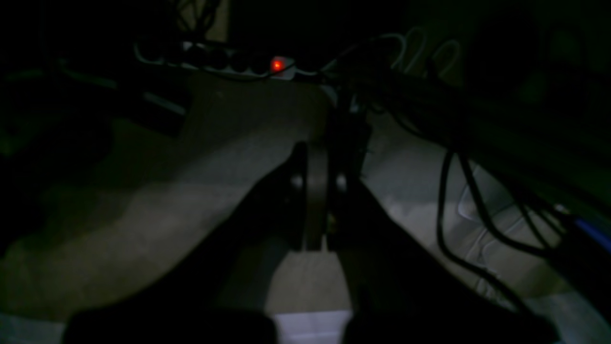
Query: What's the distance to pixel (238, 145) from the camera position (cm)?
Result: 58.9cm or so.
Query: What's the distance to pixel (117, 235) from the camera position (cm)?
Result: 62.8cm or so.
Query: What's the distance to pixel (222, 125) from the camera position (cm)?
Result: 56.1cm or so.
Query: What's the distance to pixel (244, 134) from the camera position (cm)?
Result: 57.9cm or so.
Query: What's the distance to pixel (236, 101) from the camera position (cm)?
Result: 54.0cm or so.
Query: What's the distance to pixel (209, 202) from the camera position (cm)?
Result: 63.8cm or so.
